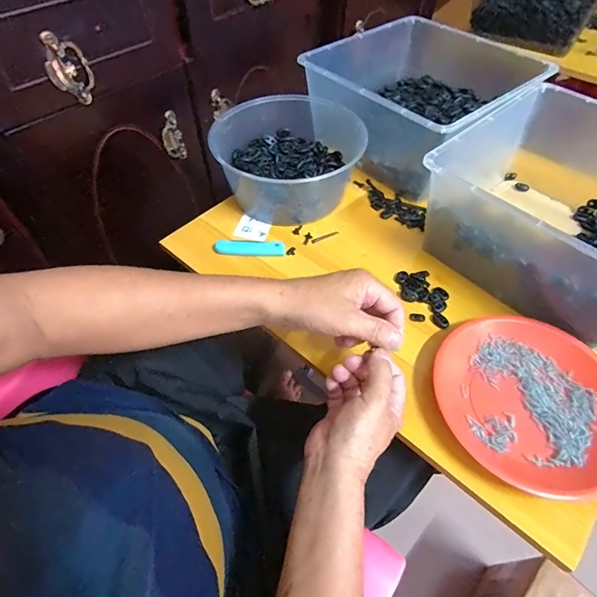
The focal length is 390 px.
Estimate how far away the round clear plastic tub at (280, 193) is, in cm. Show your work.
Endpoints: (207, 143), (368, 143)
Physical span ≈ 25.6 cm
Span in the image = 368 − 207 = 161 px
Depth = focal length × physical span ÷ span in the image = 390 × 25.6 ÷ 161 = 62.0 cm
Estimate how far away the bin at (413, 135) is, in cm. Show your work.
Endpoints: (364, 171), (499, 43)
Physical span ≈ 31.9 cm
Span in the image = √((499 − 364)² + (171 − 43)²) = 186 px
Depth = focal length × physical span ÷ span in the image = 390 × 31.9 ÷ 186 = 66.9 cm
